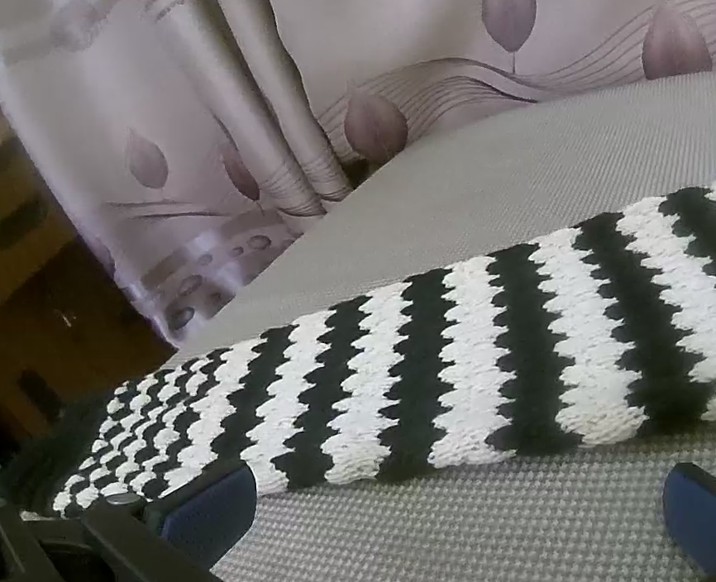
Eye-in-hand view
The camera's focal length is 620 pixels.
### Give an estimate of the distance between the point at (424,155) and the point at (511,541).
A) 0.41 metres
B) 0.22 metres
A)

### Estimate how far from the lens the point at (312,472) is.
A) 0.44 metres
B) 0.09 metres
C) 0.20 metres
C)

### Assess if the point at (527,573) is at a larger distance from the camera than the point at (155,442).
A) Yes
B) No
B)

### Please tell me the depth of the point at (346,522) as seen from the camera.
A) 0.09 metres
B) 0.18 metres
B)

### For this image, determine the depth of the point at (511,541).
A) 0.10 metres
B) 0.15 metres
B)

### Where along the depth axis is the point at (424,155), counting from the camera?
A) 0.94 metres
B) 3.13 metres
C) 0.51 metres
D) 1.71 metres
C)

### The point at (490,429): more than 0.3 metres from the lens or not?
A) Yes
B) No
B)

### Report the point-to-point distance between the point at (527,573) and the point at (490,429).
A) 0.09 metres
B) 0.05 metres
B)

